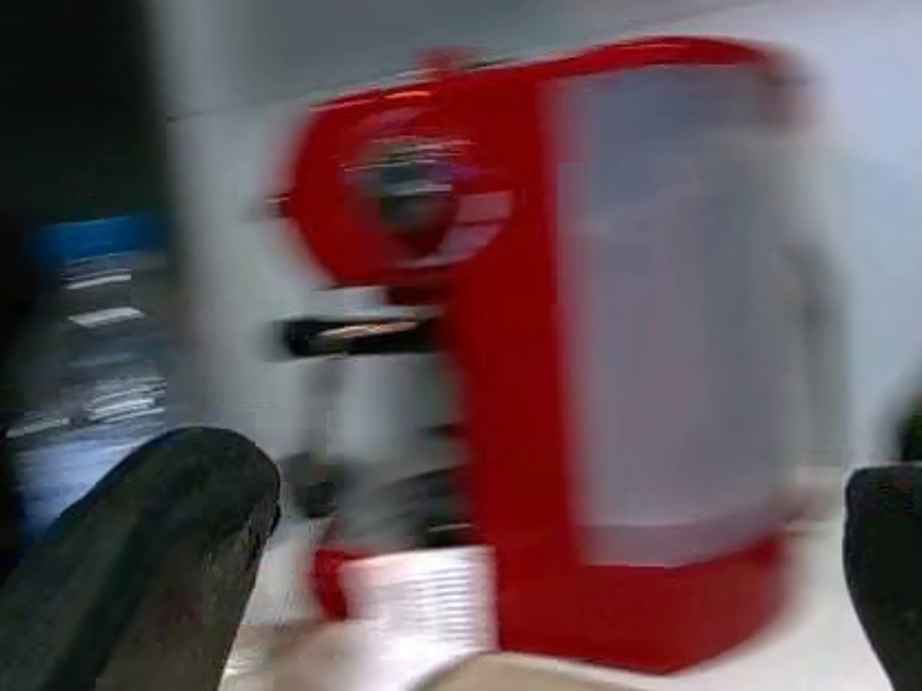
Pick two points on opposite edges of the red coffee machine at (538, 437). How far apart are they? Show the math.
Physical size ≈ 27.1 cm
Edge pixels: (538, 63), (538, 652)
Size in the image = 652 - 63 = 589 px
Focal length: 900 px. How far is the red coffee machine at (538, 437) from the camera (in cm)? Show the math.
Distance = focal length × physical size / size in the image = 900 × 27.1 / 589 = 41.4 cm
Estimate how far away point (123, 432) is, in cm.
26.5
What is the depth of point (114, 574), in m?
0.068
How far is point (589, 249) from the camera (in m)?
0.394
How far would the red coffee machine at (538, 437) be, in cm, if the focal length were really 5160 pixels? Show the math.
Distance = focal length × physical size / size in the image = 5160 × 27.1 / 589 = 237.4 cm
